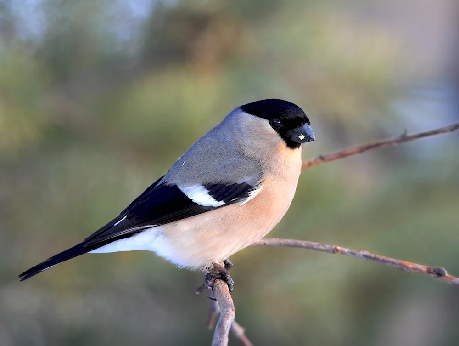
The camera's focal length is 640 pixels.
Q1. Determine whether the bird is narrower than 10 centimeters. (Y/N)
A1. Y

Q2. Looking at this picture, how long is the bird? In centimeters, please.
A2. 15.5 centimeters

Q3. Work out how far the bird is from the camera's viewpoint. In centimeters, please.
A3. 30.0 centimeters

